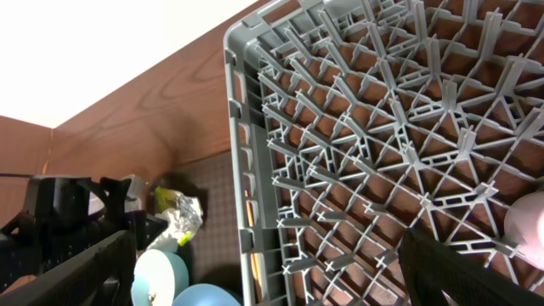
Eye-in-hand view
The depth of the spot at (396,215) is 34.6 cm.
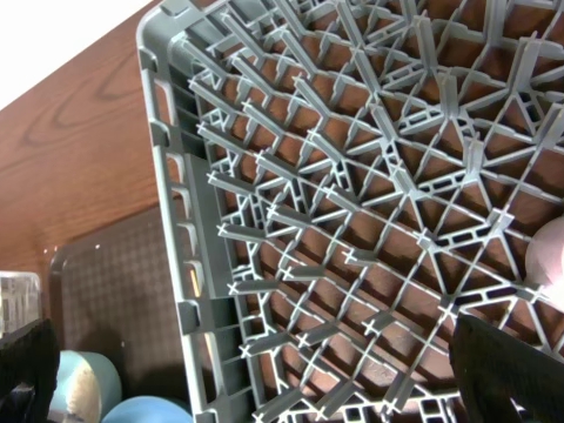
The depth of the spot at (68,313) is 53.9 cm.
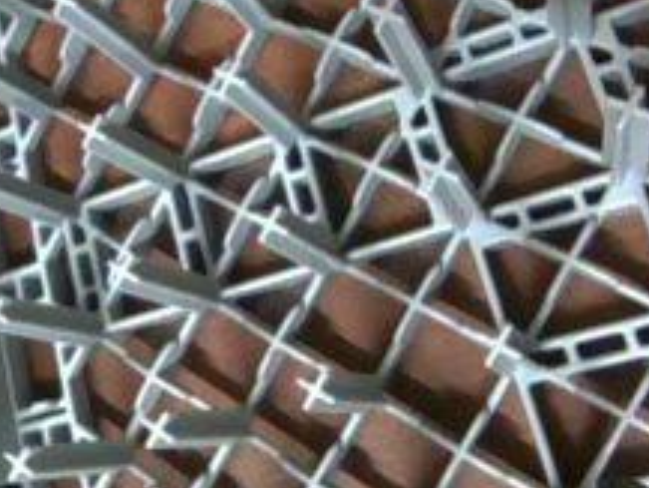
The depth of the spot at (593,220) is 36.3 cm.
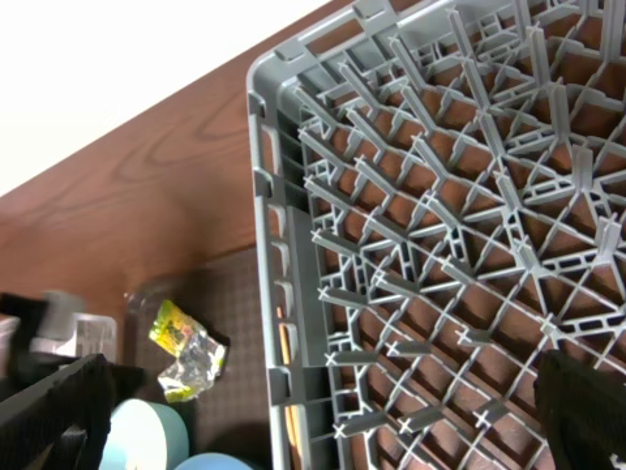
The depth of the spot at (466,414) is 35.1 cm.
